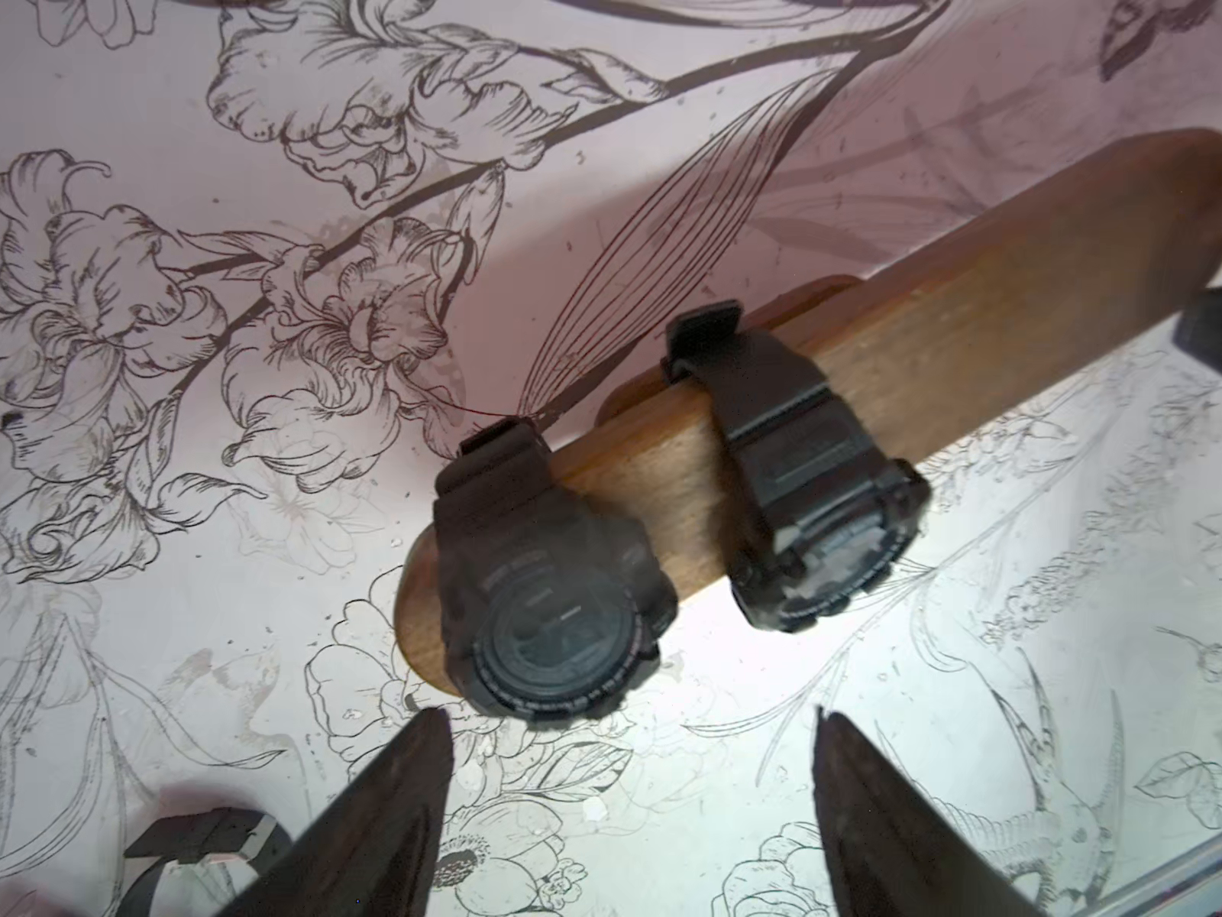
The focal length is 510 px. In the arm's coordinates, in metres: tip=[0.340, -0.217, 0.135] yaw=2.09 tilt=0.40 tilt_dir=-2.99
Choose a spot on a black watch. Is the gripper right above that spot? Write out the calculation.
Black watch: pixel (553, 603)
Where the gripper would land: (624, 686)
Offset right in the image ≈ -0.015 m
Offset up in the image ≈ 0.020 m
Image right, in the arm's axes = (cos(yaw), sin(yaw)) = (cos(2.09), sin(2.09)) = (-0.496, 0.868)
Image up, in the arm's axes = (-sin(yaw), cos(yaw)) = (-0.868, -0.496)
Move = offset right × image right + offset up × image up = -0.015 × (-0.496, 0.868) + 0.020 × (-0.868, -0.496) = (-0.010, -0.023) m
Target = tip + move = (0.340, -0.217) + (-0.010, -0.023) = (0.330, -0.240) m
Length of the move = √((-0.010)² + (-0.023)²) = 0.025 m
Lined up (within 0.02 m)? 0.025 ≥ 0.02, so no
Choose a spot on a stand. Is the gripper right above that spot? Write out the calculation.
Stand: pixel (959, 341)
Where the gripper would land: (624, 686)
Offset right in the image ≈ 0.090 m
Offset up in the image ≈ 0.073 m
Image right, in the arm's axes = (cos(yaw), sin(yaw)) = (cos(2.09), sin(2.09)) = (-0.496, 0.868)
Image up, in the arm's axes = (-sin(yaw), cos(yaw)) = (-0.868, -0.496)
Move = offset right × image right + offset up × image up = 0.090 × (-0.496, 0.868) + 0.073 × (-0.868, -0.496) = (-0.108, 0.042) m
Target = tip + move = (0.340, -0.217) + (-0.108, 0.042) = (0.232, -0.175) m
Length of the move = √((-0.108)² + 0.042²) = 0.116 m
Lined up (within 0.02 m)? 0.116 ≥ 0.02, so no
